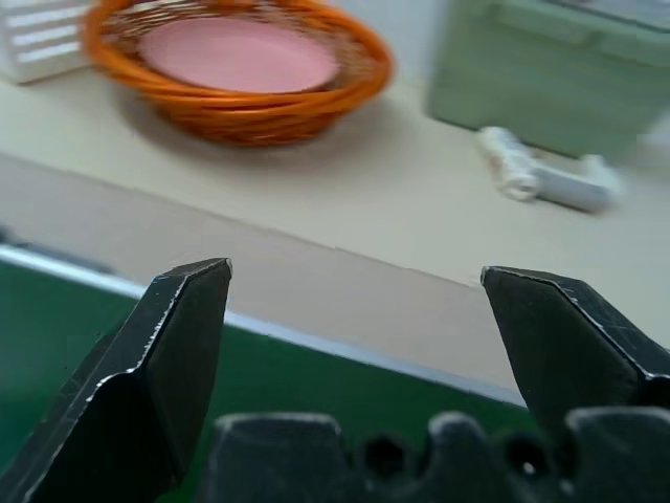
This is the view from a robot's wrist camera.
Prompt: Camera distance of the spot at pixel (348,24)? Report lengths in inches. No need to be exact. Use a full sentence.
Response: The camera sees the spot at pixel (348,24) at a depth of 16 inches.

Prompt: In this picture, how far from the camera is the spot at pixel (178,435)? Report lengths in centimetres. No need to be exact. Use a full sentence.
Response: Measured from the camera, the spot at pixel (178,435) is 7 centimetres away.

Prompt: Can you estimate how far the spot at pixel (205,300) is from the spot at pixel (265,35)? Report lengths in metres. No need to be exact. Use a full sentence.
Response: A straight line from the spot at pixel (265,35) to the spot at pixel (205,300) would be 0.43 metres long.

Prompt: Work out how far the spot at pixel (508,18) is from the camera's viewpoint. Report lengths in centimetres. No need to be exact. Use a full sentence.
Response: In this image, the depth of the spot at pixel (508,18) is roughly 36 centimetres.

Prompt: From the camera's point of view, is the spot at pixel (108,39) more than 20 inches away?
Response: Nope.

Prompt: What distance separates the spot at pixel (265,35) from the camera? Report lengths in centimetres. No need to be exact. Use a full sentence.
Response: The spot at pixel (265,35) appears at a camera distance of 44 centimetres.

